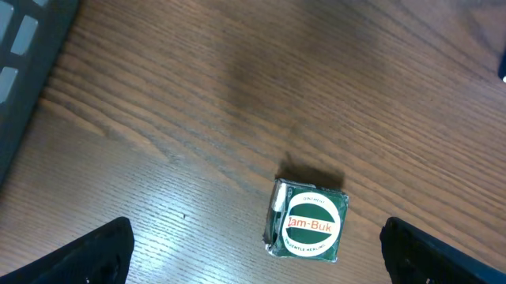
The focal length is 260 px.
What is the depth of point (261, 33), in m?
0.234
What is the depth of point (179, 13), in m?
0.228
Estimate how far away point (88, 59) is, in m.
0.224
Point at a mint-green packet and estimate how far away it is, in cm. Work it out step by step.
Location: (308, 208)
Edges: (298, 257), (312, 185)
Size in pixels = sqrt((312 - 298)^2 + (257 - 185)^2) = 73 px
Actual size: about 6.2 cm
Distance from the camera = focal length * actual size / size in pixels = 260 * 6.2 / 73 = 22.1 cm
